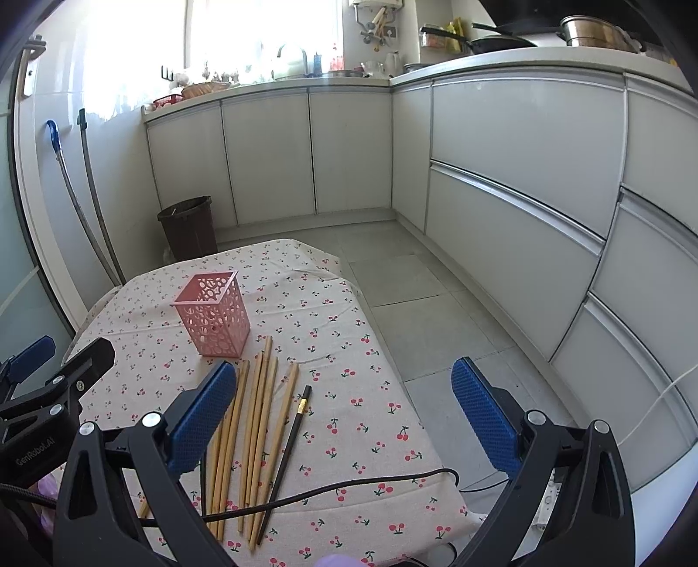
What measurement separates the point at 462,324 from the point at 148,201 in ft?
4.597

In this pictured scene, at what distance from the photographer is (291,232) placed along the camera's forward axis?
1369 mm

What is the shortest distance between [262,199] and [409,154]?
2.383 feet

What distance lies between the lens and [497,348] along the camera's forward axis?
26.50 inches

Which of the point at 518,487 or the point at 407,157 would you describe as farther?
the point at 407,157

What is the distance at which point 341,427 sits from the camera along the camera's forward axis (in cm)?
26.8

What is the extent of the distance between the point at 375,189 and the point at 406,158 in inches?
10.72

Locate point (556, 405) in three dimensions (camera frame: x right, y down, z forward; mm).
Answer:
(544, 302, 481)

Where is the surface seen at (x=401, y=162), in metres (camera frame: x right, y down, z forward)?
(0.272, -0.597, 1.163)

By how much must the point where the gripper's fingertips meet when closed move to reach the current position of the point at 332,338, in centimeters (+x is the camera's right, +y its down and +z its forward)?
(-1.9, 3.6, 25.5)

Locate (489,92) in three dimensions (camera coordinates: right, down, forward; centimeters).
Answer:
(38.9, -52.4, 49.8)

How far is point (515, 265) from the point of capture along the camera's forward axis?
59.8 cm

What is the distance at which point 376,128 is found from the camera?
1141 mm

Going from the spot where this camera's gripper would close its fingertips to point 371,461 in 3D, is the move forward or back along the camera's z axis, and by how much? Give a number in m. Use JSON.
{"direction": "forward", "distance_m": 0.102}

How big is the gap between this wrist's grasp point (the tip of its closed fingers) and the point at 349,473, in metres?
0.173

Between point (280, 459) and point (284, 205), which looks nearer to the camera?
point (280, 459)

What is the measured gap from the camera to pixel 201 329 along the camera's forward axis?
325mm

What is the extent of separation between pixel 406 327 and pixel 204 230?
2.932 ft

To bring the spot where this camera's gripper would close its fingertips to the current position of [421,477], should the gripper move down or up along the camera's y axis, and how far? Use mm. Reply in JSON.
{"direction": "down", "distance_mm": 150}

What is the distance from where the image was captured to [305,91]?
0.976 meters

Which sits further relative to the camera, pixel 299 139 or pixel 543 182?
pixel 299 139

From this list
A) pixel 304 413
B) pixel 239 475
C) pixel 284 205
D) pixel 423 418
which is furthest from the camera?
pixel 284 205

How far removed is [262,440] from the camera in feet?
0.820

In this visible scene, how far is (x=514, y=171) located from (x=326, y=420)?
2.190ft

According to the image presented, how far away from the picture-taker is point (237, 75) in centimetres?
124.5

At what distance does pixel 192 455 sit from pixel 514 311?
0.764 metres

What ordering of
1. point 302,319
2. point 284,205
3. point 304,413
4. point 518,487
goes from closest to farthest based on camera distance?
1. point 518,487
2. point 304,413
3. point 302,319
4. point 284,205
